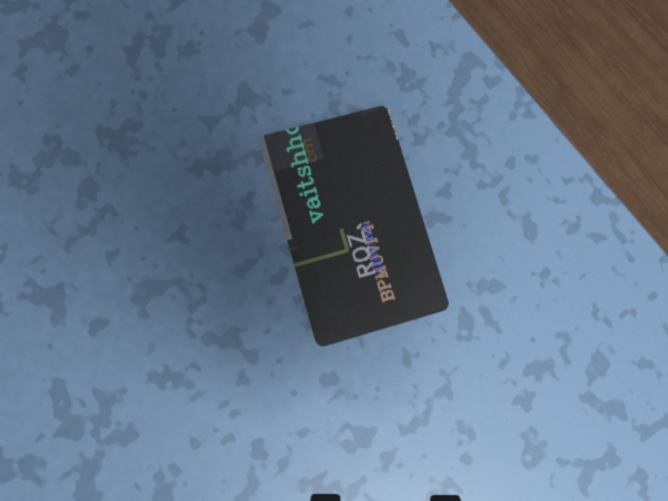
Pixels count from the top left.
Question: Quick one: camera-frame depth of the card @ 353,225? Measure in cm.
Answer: The camera is separated from the card @ 353,225 by 18.8 centimetres.

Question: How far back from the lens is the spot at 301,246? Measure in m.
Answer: The camera is separated from the spot at 301,246 by 0.185 metres.

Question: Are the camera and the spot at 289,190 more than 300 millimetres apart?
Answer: No

